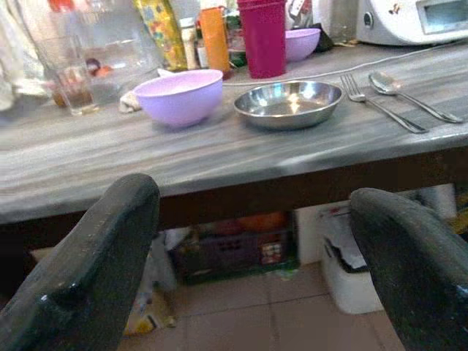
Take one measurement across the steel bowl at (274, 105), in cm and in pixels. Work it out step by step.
True size: about 14.5 cm
Opposite edges: (235, 105), (336, 105)
Size in pixels = 336 - 235 = 101 px
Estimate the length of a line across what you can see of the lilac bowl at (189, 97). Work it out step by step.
True size: about 12.2 cm
Opposite edges: (142, 109), (221, 90)
Size in pixels = sqrt((221 - 142)^2 + (109 - 90)^2) = 81 px
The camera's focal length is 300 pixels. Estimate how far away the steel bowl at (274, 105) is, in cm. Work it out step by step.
Depth = focal length * true size / size in pixels = 300 * 14.5 / 101 = 43.1 cm
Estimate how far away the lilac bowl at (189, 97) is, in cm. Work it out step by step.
Depth = focal length * true size / size in pixels = 300 * 12.2 / 81 = 45.2 cm
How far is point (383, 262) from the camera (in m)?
0.082
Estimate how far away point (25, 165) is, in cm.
43.4
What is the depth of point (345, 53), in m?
0.768
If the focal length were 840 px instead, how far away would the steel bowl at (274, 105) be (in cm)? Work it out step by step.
Depth = focal length * true size / size in pixels = 840 * 14.5 / 101 = 120.6 cm
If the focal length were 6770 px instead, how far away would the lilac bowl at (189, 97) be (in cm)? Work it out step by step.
Depth = focal length * true size / size in pixels = 6770 * 12.2 / 81 = 1019.7 cm
